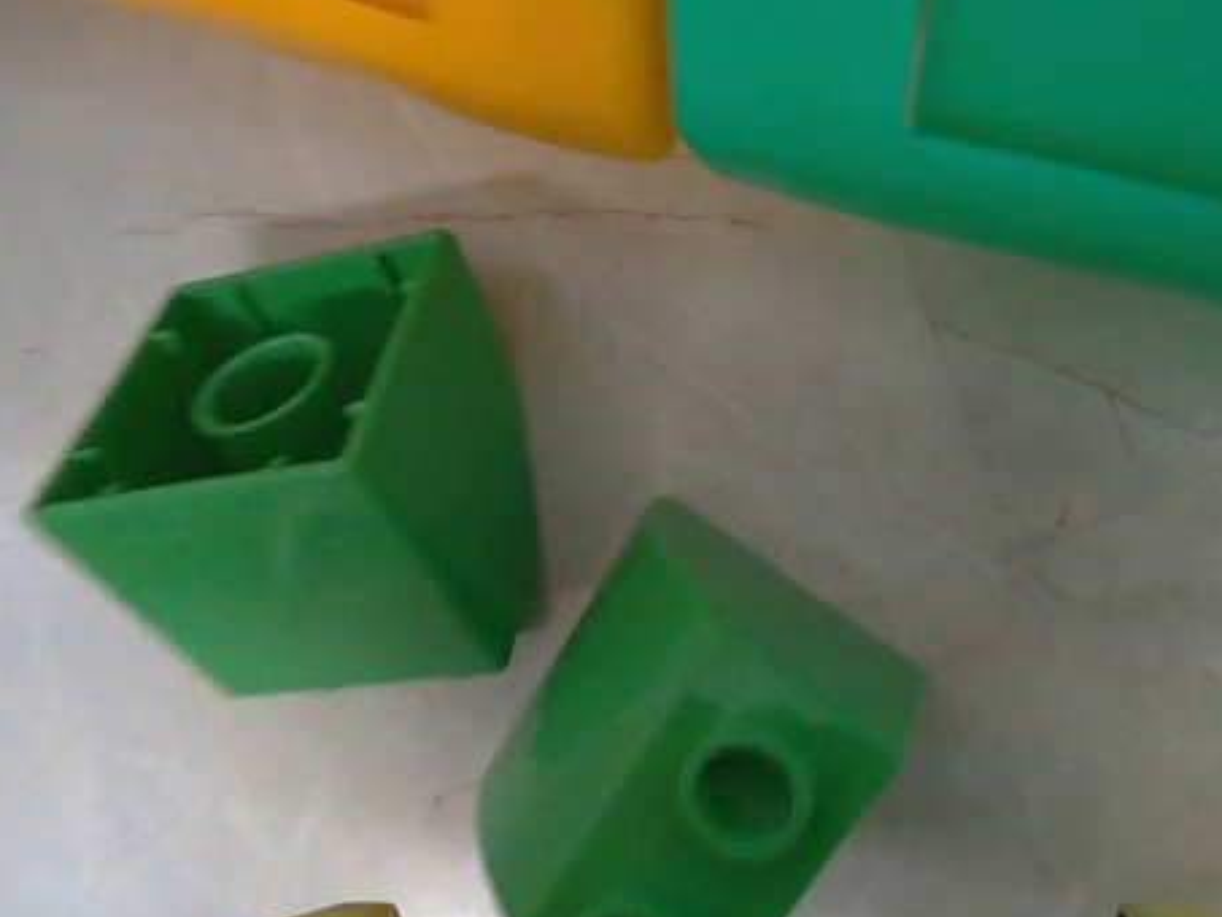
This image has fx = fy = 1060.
Question: Of the tipped green brick @ <700, 775> and the hollow-up green brick @ <295, 492>, how many sit further right in the photo than the hollow-up green brick @ <295, 492>: one or none?
A. one
B. none
Answer: A

Question: After turning the printed photo 180 degrees, which side of the tipped green brick @ <700, 775> is the hollow-up green brick @ <295, 492> on, left or right?
A. left
B. right
Answer: B

